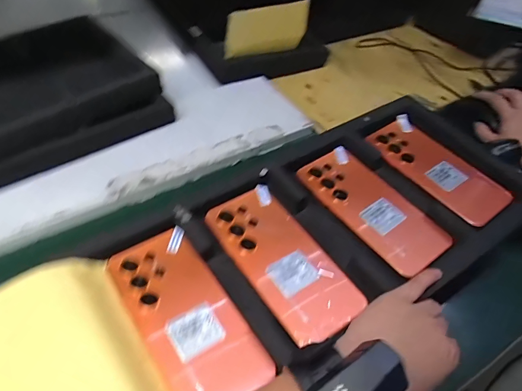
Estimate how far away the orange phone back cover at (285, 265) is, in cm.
36.9
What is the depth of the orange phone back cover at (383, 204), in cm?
41.7
